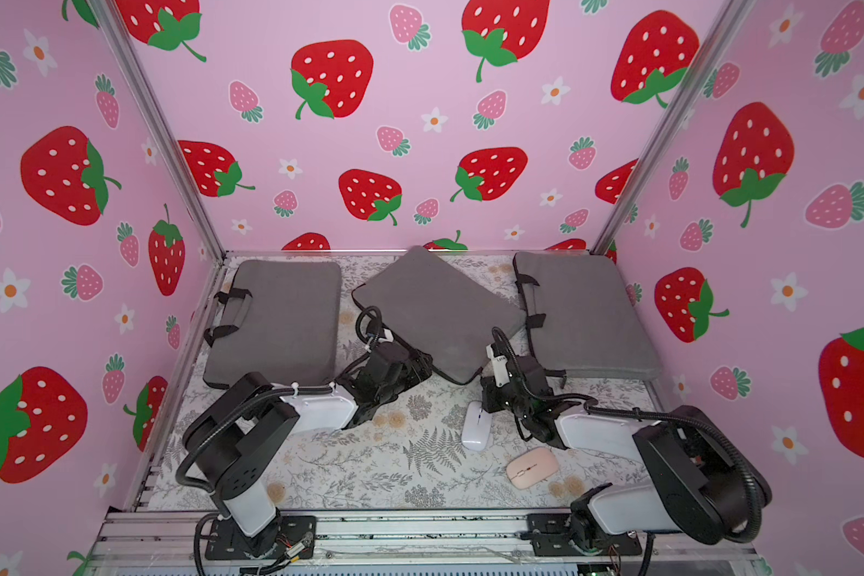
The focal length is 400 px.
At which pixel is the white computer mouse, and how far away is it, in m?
(476, 439), 0.868 m
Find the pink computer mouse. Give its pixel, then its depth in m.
(533, 467), 0.819 m
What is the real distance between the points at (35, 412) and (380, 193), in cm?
86.0
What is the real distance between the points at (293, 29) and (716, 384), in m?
1.133
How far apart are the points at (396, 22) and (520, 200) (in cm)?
56.2
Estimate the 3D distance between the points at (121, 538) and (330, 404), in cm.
54.7
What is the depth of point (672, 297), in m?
0.948
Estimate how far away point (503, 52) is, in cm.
84.1
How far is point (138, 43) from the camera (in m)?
0.813
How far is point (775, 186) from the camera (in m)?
0.693
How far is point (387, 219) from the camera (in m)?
1.182
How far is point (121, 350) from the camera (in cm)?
81.4
